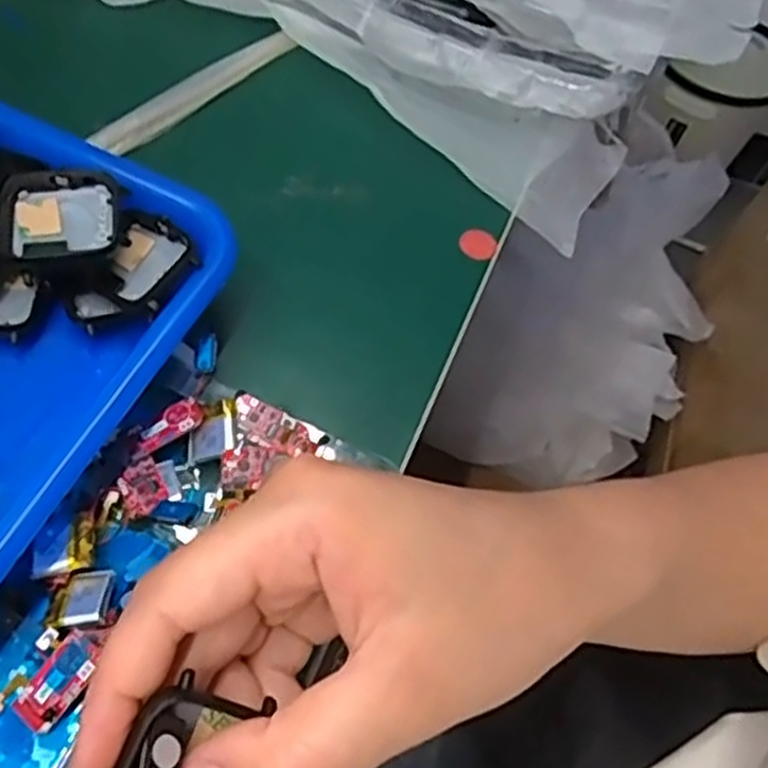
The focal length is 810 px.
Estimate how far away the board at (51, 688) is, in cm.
24.2
